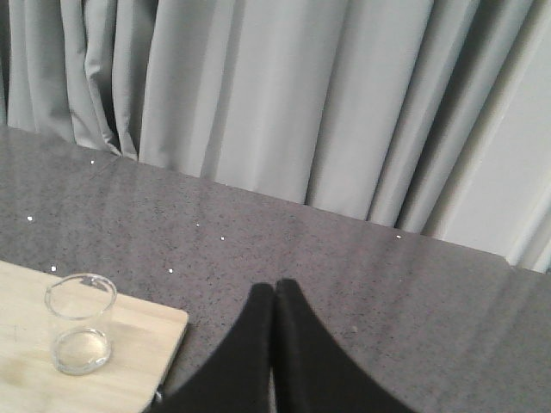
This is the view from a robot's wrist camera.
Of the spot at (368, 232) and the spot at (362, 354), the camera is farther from the spot at (368, 232).
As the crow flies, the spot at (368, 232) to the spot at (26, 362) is 50.4cm.
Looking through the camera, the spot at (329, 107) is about 67.4cm away.
